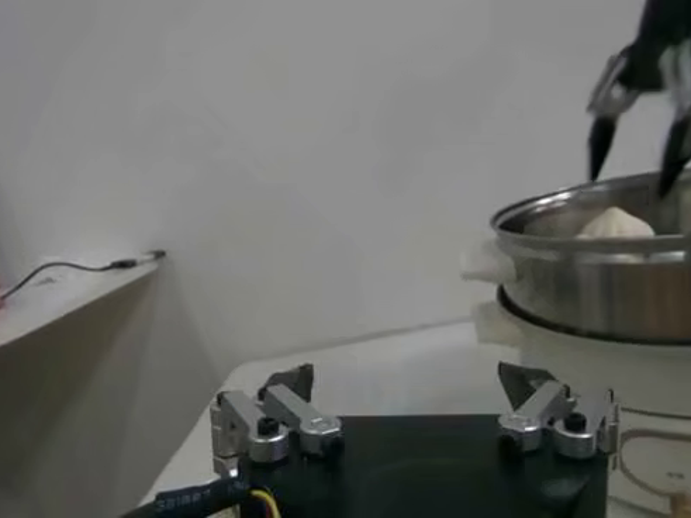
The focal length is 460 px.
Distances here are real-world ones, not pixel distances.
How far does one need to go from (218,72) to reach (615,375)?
666mm

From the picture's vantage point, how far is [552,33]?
656 mm

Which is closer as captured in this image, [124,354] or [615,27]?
[615,27]

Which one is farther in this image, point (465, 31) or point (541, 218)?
point (465, 31)

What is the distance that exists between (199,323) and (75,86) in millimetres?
417

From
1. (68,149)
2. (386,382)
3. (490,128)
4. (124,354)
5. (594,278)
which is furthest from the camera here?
(124,354)

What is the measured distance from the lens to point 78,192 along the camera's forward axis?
30.94 inches

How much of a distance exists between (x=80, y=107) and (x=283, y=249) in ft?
1.246

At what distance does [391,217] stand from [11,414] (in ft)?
2.620

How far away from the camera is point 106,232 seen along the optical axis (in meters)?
0.799

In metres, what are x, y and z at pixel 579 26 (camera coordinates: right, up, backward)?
(0.343, 0.341, -0.650)

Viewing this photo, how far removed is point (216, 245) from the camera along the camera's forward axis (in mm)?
787

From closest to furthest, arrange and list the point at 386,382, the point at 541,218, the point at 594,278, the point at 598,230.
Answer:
the point at 594,278 → the point at 598,230 → the point at 541,218 → the point at 386,382

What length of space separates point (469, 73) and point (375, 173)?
0.205 metres

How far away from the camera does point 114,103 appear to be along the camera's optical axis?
2.440 feet

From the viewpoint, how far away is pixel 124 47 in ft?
2.364

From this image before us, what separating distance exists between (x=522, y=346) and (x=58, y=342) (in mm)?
817

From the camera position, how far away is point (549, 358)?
0.348 m

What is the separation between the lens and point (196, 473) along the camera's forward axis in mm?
533

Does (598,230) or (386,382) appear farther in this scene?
(386,382)

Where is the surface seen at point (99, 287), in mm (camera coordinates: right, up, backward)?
(-334, -39, -655)

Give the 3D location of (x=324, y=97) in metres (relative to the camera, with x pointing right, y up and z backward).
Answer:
(-0.031, 0.245, -0.711)

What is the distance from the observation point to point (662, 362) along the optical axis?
279 mm
